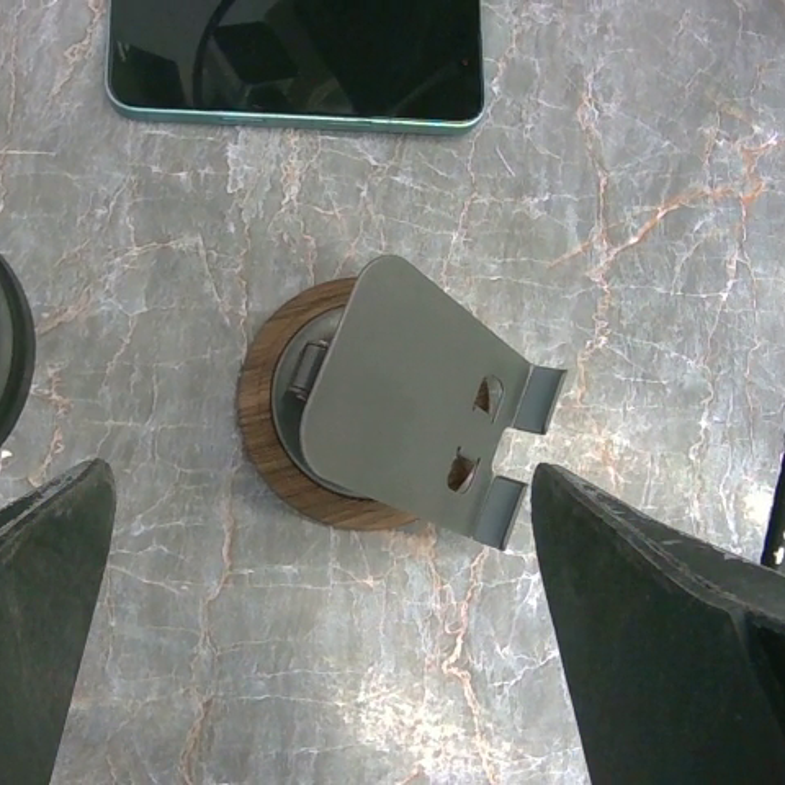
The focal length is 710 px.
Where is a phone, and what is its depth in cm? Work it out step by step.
Location: (306, 64)
Edges: (108, 67), (481, 67)
Apparent span = 481 - 108 = 373 px
Actual span ≈ 14.5 cm
Distance from the camera = focal length * actual span / apparent span = 710 * 14.5 / 373 = 27.6 cm
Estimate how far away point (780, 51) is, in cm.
31.5
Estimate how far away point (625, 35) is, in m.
0.304
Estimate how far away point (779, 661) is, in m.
0.068
